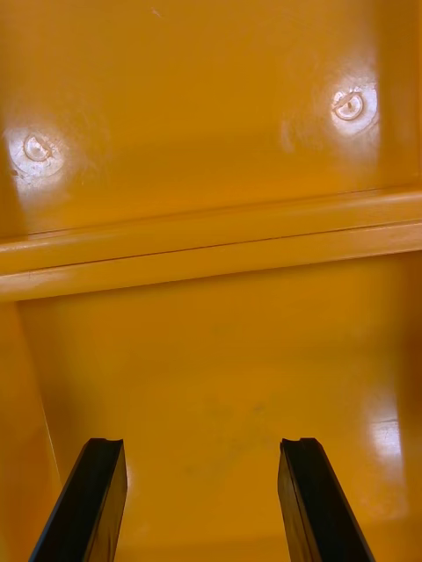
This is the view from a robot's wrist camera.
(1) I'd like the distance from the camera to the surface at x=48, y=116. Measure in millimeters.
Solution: 227 mm
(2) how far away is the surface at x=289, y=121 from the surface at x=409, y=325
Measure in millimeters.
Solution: 169 mm
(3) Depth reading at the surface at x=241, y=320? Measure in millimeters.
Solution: 251 mm
